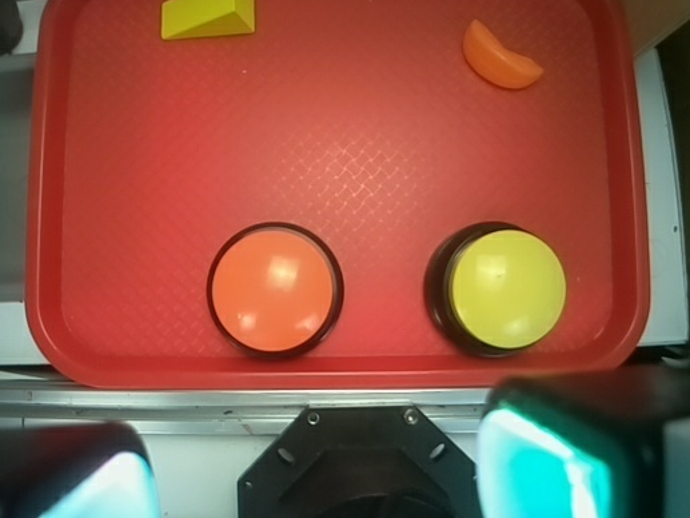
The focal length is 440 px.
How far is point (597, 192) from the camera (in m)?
0.293
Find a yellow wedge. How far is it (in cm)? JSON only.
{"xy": [208, 8], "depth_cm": 28.6}
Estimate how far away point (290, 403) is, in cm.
28.4
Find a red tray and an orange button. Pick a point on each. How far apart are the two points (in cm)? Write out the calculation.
Red tray: at (318, 164), depth: about 29.4 cm
Orange button: at (272, 287), depth: about 25.4 cm
Gap in the image plane: about 8.6 cm
Depth gap = 29.4 - 25.4 = 4.0 cm
Distance = sqrt(gap in the image plane^2 + depth gap^2) = sqrt(8.6^2 + 4.0^2) = 9.5 cm
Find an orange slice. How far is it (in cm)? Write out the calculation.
Position in the image: (498, 55)
Opposite edges: (463, 36), (529, 84)
Apparent size = sqrt((529 - 463)^2 + (84 - 36)^2) = 82 px
Physical size: about 5.6 cm
Depth = focal length * physical size / apparent size = 440 * 5.6 / 82 = 30.0 cm
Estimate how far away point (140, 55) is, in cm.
29.7
